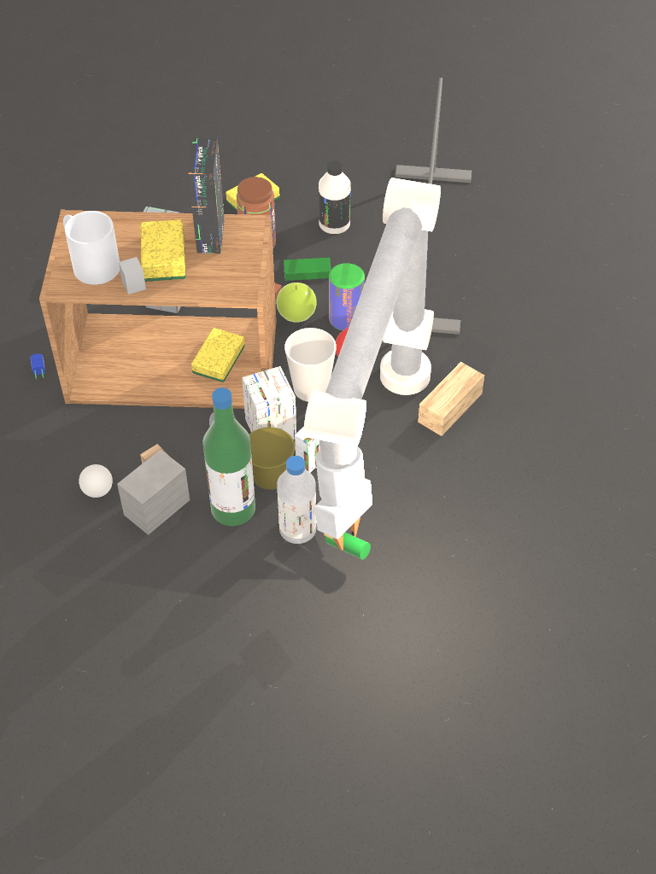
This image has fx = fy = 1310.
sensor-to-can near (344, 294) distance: 2.42 m
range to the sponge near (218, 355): 2.41 m
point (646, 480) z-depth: 2.28 m
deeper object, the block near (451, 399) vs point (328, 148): Point (328, 148)
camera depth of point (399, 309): 2.24 m
